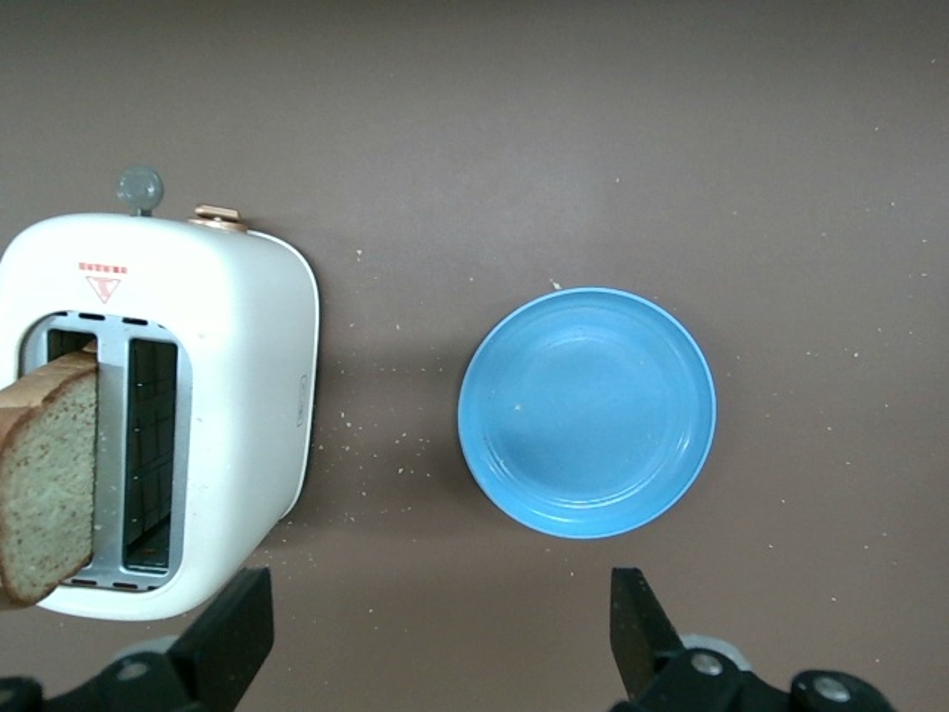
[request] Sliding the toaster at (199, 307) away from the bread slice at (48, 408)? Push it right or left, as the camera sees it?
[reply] Right
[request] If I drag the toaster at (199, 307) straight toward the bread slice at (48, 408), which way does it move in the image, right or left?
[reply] Left
